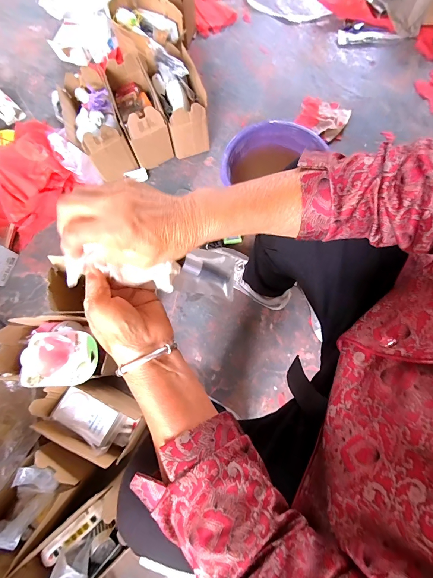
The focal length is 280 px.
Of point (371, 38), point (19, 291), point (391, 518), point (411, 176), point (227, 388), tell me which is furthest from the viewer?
point (371, 38)

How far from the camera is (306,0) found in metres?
1.010

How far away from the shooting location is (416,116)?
926 millimetres

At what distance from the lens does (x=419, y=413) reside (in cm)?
17.4

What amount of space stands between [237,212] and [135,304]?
0.137 m

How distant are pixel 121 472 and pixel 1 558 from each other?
0.255 metres

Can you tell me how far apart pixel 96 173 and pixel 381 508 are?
916 mm

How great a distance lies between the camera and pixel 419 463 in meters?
0.168

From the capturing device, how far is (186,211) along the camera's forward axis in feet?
0.840

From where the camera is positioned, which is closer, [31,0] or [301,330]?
[301,330]

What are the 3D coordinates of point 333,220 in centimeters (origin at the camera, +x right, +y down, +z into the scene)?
(11.3, -6.6, 27.4)

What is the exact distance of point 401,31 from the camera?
38.17 inches

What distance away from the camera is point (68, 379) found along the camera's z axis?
0.544 m

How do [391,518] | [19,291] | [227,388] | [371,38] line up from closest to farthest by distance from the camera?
[391,518], [227,388], [19,291], [371,38]

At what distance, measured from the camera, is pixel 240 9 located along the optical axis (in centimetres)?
100.4

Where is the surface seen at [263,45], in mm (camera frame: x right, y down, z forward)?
(159, -822, 954)

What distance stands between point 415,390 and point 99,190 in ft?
0.906

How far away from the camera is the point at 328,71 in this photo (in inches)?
37.81

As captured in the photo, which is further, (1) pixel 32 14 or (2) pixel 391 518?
(1) pixel 32 14

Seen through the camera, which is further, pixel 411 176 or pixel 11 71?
pixel 11 71

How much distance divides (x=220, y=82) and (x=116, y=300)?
3.189 feet

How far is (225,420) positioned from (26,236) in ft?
2.750

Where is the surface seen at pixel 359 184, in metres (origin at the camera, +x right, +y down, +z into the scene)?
(0.133, -0.098, 0.263)
